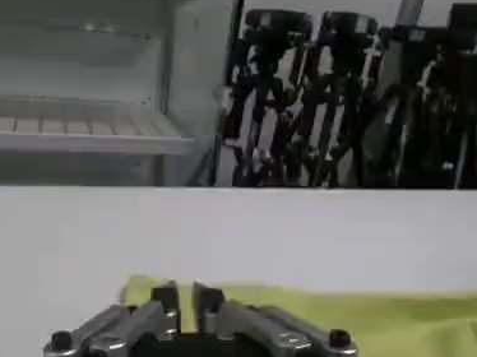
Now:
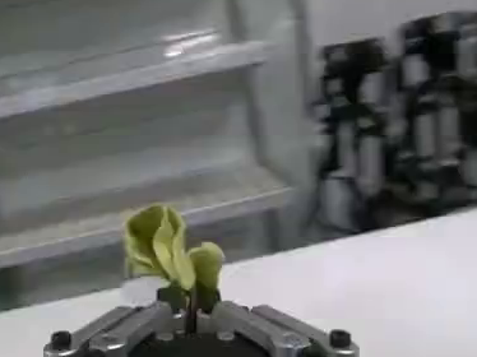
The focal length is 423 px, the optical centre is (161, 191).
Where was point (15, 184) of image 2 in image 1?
out of view
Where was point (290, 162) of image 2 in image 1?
[191, 116]
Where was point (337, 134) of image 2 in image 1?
[245, 101]
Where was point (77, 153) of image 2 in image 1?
out of view
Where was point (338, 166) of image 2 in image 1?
[236, 134]
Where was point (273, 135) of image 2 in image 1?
[183, 82]
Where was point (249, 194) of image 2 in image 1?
[144, 135]
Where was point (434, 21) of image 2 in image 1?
[356, 19]
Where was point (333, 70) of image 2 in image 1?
[256, 35]
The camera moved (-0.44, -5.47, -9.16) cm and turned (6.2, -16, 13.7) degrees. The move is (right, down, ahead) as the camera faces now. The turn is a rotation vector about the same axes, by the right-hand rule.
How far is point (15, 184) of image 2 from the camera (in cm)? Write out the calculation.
Same point in image 1: out of view, so can't triangulate
Estimated depth ≈ 138.4 cm
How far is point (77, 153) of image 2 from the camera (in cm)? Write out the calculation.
Same point in image 1: out of view, so can't triangulate
Estimated depth ≈ 137.5 cm
